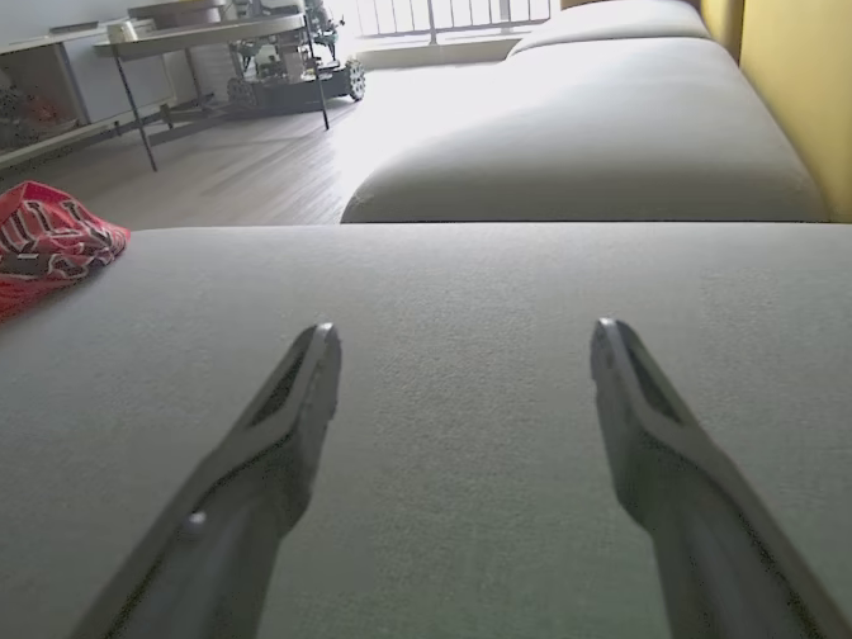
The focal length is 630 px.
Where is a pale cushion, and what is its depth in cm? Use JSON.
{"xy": [582, 23], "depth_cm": 183.5}
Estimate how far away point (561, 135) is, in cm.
83.1
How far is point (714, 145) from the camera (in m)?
0.728
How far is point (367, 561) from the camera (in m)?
0.242
